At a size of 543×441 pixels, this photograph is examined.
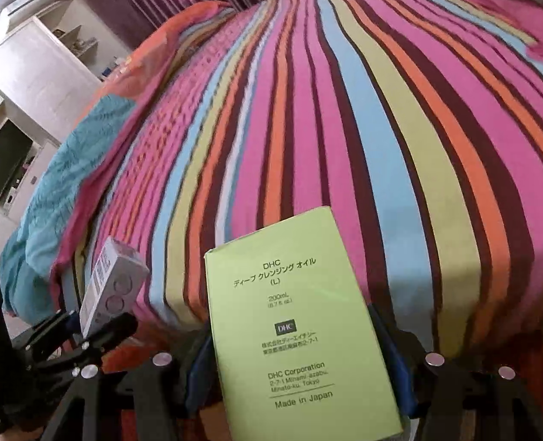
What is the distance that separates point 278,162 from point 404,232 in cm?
14.5

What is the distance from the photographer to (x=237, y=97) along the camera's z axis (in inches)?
16.01

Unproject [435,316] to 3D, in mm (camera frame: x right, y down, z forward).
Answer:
(127, 74, 167)

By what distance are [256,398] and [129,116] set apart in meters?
0.788

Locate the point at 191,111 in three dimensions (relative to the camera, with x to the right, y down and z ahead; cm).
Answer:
(-16.6, -22.3, 48.8)

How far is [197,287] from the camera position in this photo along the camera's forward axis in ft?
0.825

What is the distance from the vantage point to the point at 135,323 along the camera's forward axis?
168mm

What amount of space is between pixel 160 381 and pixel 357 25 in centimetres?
54.5

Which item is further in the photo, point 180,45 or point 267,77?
point 180,45

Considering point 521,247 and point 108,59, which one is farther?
point 108,59

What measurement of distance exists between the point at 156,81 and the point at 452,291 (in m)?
0.911

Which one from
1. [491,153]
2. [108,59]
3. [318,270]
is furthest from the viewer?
[108,59]

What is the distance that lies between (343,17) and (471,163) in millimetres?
474

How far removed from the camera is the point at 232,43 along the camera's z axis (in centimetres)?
67.6

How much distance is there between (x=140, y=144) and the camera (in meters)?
0.579

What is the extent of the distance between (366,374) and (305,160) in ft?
0.679

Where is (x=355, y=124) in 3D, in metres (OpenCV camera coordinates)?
(0.080, -0.096, 0.238)

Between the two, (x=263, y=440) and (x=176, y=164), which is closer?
(x=263, y=440)

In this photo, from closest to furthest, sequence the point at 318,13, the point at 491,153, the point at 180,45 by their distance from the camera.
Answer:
the point at 491,153, the point at 318,13, the point at 180,45

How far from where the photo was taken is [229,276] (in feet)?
0.323

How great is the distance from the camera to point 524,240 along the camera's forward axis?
0.116 meters

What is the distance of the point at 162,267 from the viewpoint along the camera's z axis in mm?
294

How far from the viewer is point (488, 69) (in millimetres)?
185
